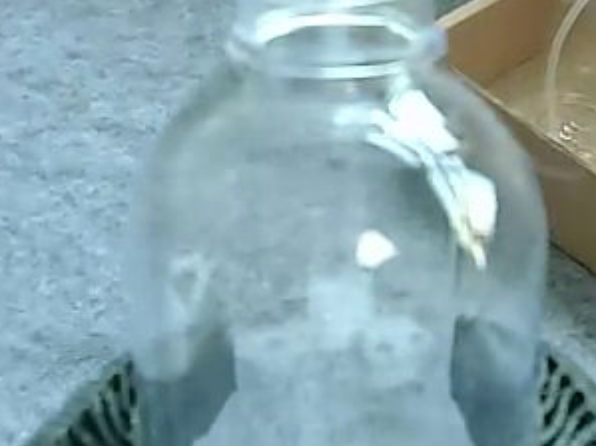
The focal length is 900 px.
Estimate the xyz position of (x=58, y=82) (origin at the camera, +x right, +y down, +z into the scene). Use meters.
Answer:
(-0.086, -0.051, 0.331)

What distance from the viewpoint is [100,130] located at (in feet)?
1.031

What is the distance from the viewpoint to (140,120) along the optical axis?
31.8 centimetres

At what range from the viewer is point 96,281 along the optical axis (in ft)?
0.889

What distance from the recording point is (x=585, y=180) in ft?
0.835

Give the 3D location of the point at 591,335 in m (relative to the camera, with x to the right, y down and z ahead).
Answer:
(0.086, 0.033, 0.261)

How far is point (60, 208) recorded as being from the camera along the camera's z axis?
0.951 ft

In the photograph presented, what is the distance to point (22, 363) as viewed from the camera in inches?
9.91

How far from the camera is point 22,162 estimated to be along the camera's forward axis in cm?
30.3

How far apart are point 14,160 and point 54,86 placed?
39 millimetres

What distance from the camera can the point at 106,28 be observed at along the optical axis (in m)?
0.353

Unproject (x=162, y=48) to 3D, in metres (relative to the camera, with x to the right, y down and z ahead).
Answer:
(-0.052, -0.067, 0.347)

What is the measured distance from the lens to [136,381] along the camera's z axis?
0.364 ft
